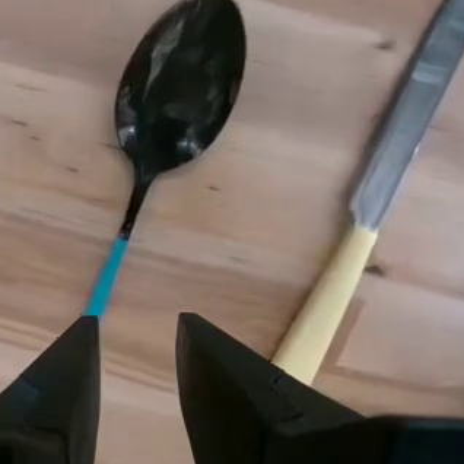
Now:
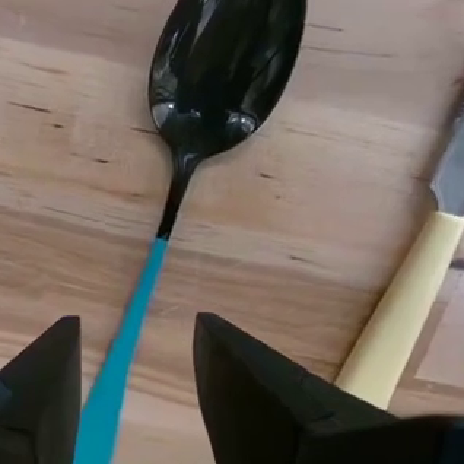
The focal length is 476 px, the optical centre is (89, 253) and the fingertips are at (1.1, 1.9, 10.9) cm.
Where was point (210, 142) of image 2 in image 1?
[165, 159]
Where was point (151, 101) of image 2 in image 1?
[115, 122]
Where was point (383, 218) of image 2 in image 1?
[309, 227]
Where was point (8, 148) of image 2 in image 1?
out of view
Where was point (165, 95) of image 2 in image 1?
[127, 118]
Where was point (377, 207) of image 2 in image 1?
[304, 218]
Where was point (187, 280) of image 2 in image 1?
[142, 276]
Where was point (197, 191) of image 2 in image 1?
[154, 199]
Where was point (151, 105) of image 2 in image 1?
[115, 125]
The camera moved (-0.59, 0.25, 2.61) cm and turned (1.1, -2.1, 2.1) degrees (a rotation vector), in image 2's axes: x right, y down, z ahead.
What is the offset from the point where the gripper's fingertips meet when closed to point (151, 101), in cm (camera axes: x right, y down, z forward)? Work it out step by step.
Same point in image 1: (115, 122)
Lens distortion: small
Corrected for the turn = (115, 122) rotated by (-1.1, 2.1, -2.1) degrees = (128, 130)
Parallax in y = 130 - 101 = 29 px
Pixels from centre = 130 - 253 = -123 px
Depth = (focal length * move down - pixels from centre * move ahead) / parallax = (476 * 0.25 - (-123) * 2.61) / 29 = (119 - (-321.03)) / 29 = 440.03 / 29 = 15.2 cm
Right of the camera = (x - centre x) * depth / focal length = (151 - 89) * 15.2 / 476 = 2.0 cm
Down from the camera = (y - centre y) * depth / focal length = (101 - 253) * 15.2 / 476 = -4.9 cm
Offset = (right, down, depth) - fingertips = (2.0, -4.9, 15.2) - (1.1, 1.9, 10.9) = (0.9, -6.8, 4.3) cm
Would the fingertips close on that exact spot? no
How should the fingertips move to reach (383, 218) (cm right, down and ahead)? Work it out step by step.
Same point in image 1: (309, 227)
Lens distortion: small
Corrected for the turn = (309, 227) rotated by (-1.1, 2.1, -2.1) degrees = (329, 227)
Parallax in x = 329 - 383 = -54 px
Pixels from centre = 329 - 89 = 240 px
Depth = (focal length * move right - pixels from centre * move ahead) / parallax = (476 * (-0.59) - 240 * 2.61) / (-54) = (-280.84 - 626.4) / (-54) = -907.24 / (-54) = 16.8 cm
Right of the camera = (x - centre x) * depth / focal length = (383 - 89) * 16.8 / 476 = 10.4 cm
Down from the camera = (y - centre y) * depth / focal length = (218 - 253) * 16.8 / 476 = -1.2 cm
Offset = (right, down, depth) - fingertips = (10.4, -1.2, 16.8) - (1.1, 1.9, 10.9) = (9.3, -3.1, 5.9) cm
Would the fingertips close on that exact spot? no
